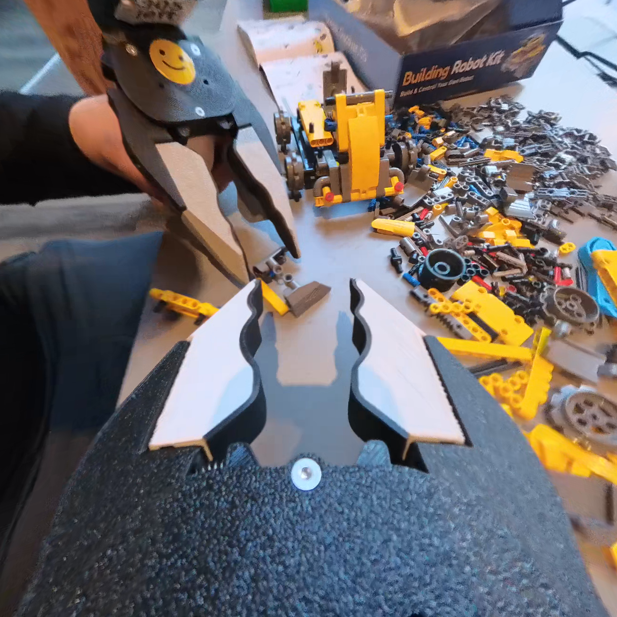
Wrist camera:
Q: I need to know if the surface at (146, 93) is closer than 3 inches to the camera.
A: Nope
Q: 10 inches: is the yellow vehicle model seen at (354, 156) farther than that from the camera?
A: Nope
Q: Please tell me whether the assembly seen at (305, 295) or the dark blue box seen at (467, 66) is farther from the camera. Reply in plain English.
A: Between the dark blue box seen at (467, 66) and the assembly seen at (305, 295), the one that lies farther from the camera is the dark blue box.
